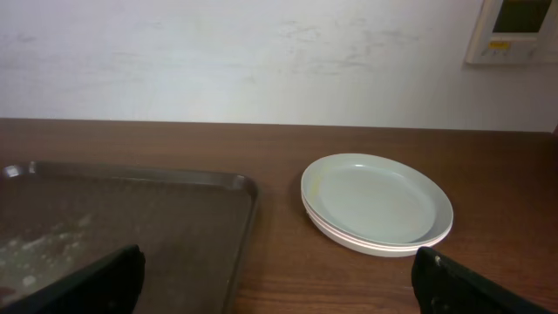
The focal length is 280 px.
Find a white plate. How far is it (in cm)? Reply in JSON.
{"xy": [372, 197], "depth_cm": 39.0}
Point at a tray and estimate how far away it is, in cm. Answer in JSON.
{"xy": [82, 209], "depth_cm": 36.9}
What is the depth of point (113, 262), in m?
0.08
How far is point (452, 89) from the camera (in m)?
0.57
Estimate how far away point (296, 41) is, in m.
0.54
